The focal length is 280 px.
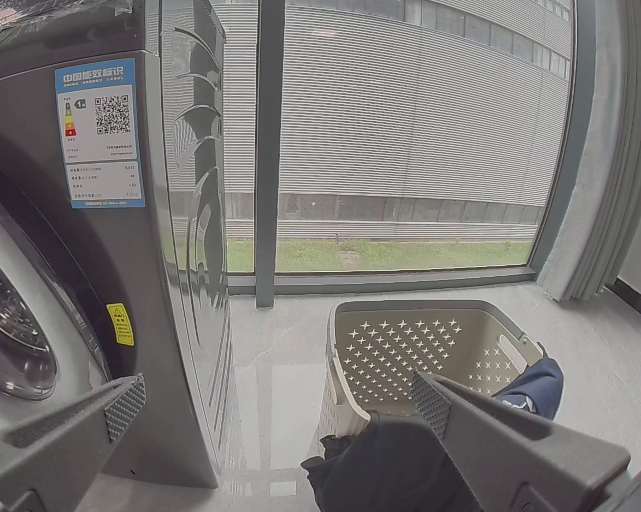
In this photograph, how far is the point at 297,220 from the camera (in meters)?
1.063

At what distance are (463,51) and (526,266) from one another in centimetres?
116.9

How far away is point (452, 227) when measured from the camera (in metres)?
1.242

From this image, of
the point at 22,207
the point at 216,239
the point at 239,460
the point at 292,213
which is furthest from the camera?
the point at 292,213

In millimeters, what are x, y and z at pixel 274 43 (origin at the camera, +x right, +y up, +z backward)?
(-104, 570, -635)

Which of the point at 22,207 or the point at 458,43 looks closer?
the point at 22,207

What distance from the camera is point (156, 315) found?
0.231m

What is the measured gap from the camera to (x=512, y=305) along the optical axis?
3.928 ft

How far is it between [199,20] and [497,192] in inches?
53.66

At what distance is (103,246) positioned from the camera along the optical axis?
19.0cm

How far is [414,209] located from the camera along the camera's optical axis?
1.153 m

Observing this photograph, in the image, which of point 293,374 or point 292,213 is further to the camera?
point 292,213

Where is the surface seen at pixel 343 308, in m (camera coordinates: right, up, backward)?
(0.044, -0.099, -0.533)

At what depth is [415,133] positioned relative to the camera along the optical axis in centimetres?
100.1

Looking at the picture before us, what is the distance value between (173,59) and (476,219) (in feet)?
4.475

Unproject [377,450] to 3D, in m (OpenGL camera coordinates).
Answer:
(0.077, -0.238, -0.316)

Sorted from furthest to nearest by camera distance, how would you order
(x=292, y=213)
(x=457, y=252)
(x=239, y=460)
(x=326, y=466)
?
(x=457, y=252) → (x=292, y=213) → (x=239, y=460) → (x=326, y=466)

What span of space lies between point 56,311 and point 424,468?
460mm

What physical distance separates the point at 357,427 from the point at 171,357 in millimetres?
249

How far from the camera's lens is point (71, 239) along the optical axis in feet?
0.592

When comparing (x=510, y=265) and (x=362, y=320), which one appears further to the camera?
(x=510, y=265)

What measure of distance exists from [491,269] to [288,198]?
1101 millimetres

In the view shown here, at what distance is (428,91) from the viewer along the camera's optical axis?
0.934 meters
